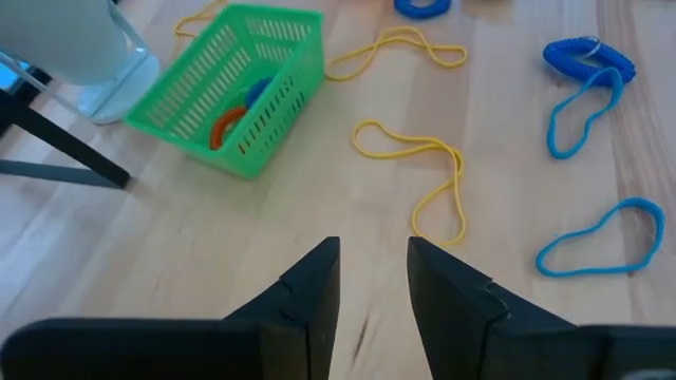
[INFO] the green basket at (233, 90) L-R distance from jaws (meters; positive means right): -0.118
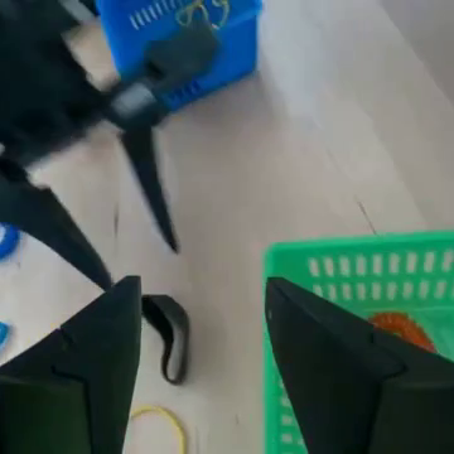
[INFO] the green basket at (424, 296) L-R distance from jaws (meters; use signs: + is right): +0.115
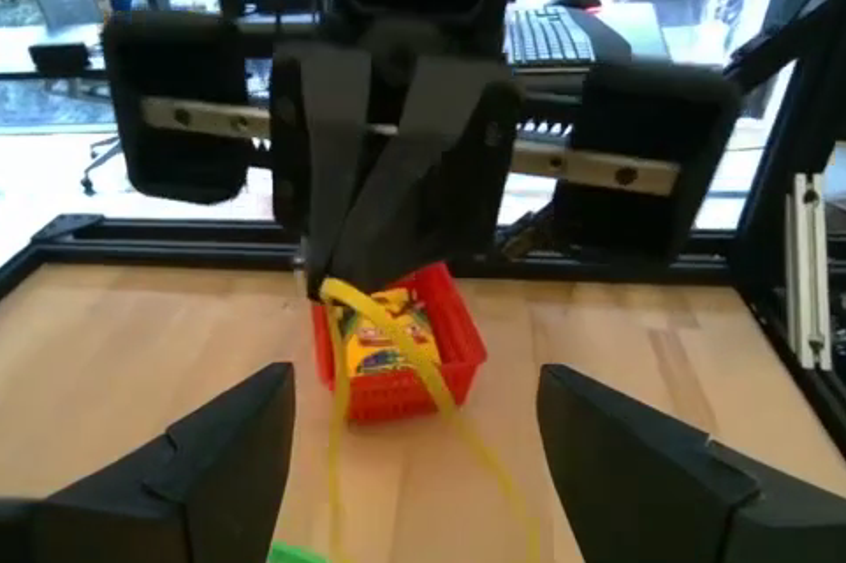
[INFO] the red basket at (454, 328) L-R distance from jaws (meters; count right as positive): +0.058
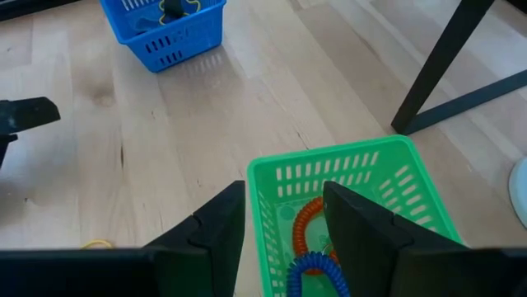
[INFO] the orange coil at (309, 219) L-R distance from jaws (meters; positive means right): +0.025
